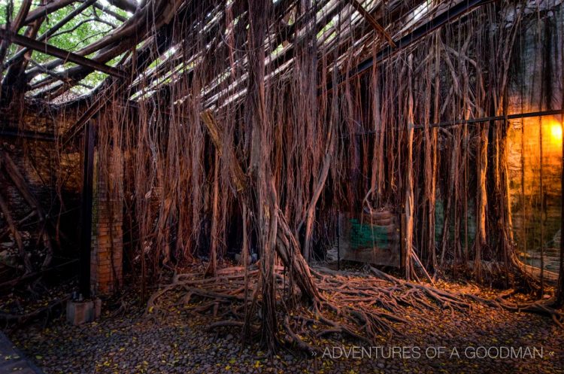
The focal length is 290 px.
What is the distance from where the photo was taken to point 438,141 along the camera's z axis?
4957 mm

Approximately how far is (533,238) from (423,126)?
2397 mm

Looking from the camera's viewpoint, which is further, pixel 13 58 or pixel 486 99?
pixel 486 99

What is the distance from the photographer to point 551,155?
4.27 m

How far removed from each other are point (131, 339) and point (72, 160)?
3163 millimetres

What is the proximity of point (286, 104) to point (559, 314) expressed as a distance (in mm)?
3875

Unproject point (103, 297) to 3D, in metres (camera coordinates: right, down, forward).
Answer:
(-2.34, 1.45, 3.80)

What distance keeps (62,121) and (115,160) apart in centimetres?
133

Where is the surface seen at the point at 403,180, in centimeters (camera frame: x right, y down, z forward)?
(206, -10, 491)

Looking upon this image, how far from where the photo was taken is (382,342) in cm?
263

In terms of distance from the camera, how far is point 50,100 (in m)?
4.02

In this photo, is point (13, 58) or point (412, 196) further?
point (412, 196)

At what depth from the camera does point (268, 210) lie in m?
2.34

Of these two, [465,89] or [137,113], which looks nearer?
[137,113]

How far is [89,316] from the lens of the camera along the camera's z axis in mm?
3209

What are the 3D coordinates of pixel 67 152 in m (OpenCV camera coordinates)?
(-3.31, -0.53, 4.47)

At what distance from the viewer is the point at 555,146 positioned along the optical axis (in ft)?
13.9

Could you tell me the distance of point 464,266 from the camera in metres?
4.69

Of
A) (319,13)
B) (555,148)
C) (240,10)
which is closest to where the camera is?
(240,10)

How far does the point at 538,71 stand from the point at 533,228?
7.83 ft

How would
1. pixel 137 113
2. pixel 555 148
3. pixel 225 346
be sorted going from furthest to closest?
pixel 555 148, pixel 137 113, pixel 225 346

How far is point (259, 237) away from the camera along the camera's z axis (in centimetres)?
237

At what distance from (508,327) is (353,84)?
11.8 feet
